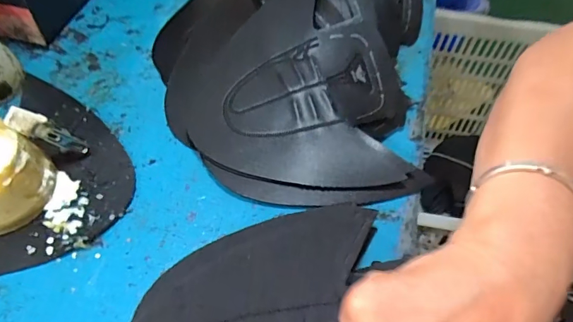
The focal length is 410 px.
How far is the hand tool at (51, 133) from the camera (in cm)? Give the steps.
Edges: (7, 112), (88, 153)
Physical span across the view ≈ 7.0 cm
Span in the image = sqrt((88 - 7)^2 + (153 - 112)^2) = 91 px
Depth = focal length * physical span / span in the image = 410 * 7.0 / 91 = 31.5 cm
